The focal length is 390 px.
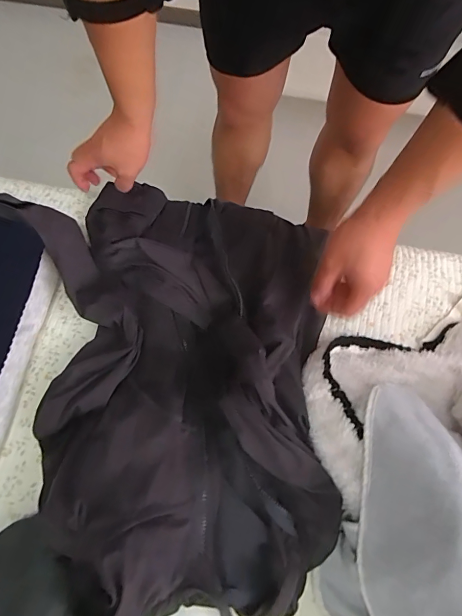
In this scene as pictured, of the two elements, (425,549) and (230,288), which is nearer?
(425,549)

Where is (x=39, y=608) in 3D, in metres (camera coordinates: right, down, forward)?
(-0.174, 0.271, 0.357)

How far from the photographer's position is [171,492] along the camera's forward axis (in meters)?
0.40

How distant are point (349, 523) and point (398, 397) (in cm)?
13.6

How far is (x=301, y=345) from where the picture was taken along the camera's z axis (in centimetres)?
50.3

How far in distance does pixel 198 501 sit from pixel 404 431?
0.22 metres

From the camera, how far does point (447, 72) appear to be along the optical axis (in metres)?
0.39

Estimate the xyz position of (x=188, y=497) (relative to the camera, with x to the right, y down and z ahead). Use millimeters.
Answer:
(-44, 190, 402)

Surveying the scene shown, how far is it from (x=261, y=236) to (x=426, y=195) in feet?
0.75

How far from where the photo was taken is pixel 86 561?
360 millimetres

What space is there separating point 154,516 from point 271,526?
124mm

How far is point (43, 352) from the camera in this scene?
1.666 ft

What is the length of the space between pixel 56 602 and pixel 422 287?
55.4 cm

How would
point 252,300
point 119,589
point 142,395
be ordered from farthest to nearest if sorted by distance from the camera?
point 252,300, point 142,395, point 119,589

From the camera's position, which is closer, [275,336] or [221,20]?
[275,336]

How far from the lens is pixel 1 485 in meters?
0.46

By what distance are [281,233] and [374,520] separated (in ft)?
1.21

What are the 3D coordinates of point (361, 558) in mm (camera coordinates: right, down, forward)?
(119, 231, 377)

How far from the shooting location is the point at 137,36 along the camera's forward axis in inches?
15.60

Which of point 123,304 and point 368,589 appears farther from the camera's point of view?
point 123,304

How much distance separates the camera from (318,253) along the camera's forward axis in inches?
22.18

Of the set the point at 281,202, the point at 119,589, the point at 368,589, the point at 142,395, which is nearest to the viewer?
the point at 119,589

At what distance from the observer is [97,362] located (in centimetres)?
46.2
